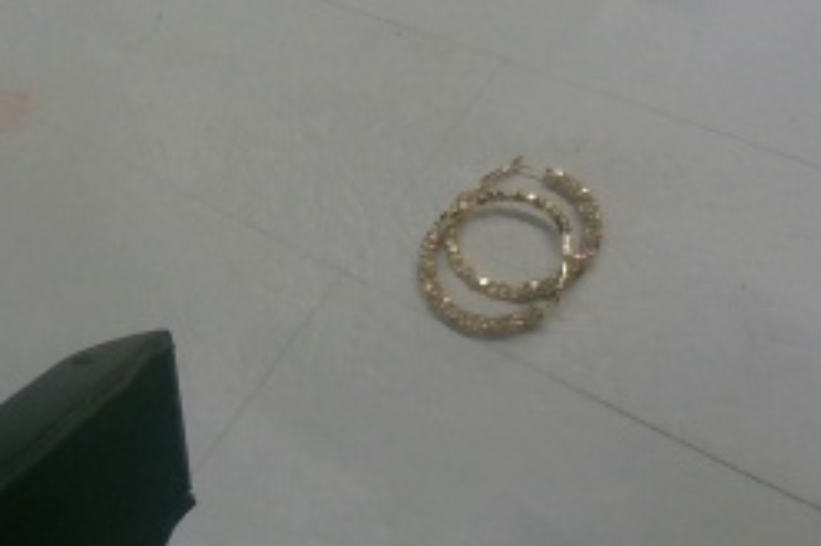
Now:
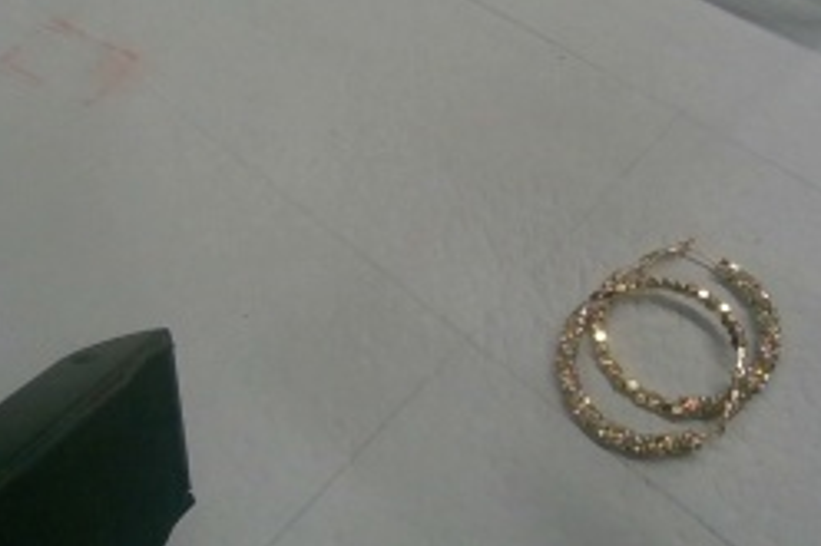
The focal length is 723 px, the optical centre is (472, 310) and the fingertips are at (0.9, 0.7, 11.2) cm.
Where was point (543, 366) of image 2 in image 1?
[409, 282]
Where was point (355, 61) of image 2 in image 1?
[222, 66]
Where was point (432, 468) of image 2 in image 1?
[325, 380]
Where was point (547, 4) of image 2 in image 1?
out of view
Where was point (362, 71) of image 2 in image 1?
[229, 73]
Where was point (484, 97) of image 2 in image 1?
[336, 76]
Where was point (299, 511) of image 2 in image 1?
[218, 437]
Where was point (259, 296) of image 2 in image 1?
[163, 273]
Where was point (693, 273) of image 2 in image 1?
[525, 184]
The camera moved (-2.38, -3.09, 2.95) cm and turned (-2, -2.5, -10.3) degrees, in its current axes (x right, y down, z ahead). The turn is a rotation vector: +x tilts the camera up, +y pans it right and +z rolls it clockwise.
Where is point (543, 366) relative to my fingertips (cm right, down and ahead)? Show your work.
Same point in image 1: (409, 282)
Lens distortion: small
With the camera's turn undone = (409, 282) rotated by (2, 2.5, 10.3) degrees = (449, 249)
Shift in y = 249 - 366 = -117 px
Pixels from centre = 249 - 310 = -61 px
Depth = (focal length · move down - pixels from centre · move ahead) / shift = (723 · (-3.09) - (-61) · 2.95) / (-117) = (-2234.07 - (-179.95)) / (-117) = -2054.12 / (-117) = 17.6 cm
Right of the camera = (x - centre x) · depth / focal length = (543 - 472) · 17.6 / 723 = 1.7 cm
Down from the camera = (y - centre y) · depth / focal length = (366 - 310) · 17.6 / 723 = 1.4 cm
From the fingertips = (right, down, depth) - fingertips = (1.7, 1.4, 17.6) - (0.9, 0.7, 11.2) = (0.8, 0.7, 6.4) cm
Between the fingers? no
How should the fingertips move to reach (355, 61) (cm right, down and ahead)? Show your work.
Same point in image 1: (222, 66)
Lens distortion: small
With the camera's turn undone = (222, 66) rotated by (2, 2.5, 10.3) degrees = (303, 3)
Shift in y = 3 - 61 = -58 px
Pixels from centre = 3 - 310 = -307 px
Depth = (focal length · move down - pixels from centre · move ahead) / shift = (723 · (-3.09) - (-307) · 2.95) / (-58) = (-2234.07 - (-905.65)) / (-58) = -1328.42 / (-58) = 22.9 cm
Right of the camera = (x - centre x) · depth / focal length = (355 - 472) · 22.9 / 723 = -3.7 cm
Down from the camera = (y - centre y) · depth / focal length = (61 - 310) · 22.9 / 723 = -7.9 cm
From the fingertips = (right, down, depth) - fingertips = (-3.7, -7.9, 22.9) - (0.9, 0.7, 11.2) = (-4.6, -8.6, 11.7) cm
Between the fingers? no
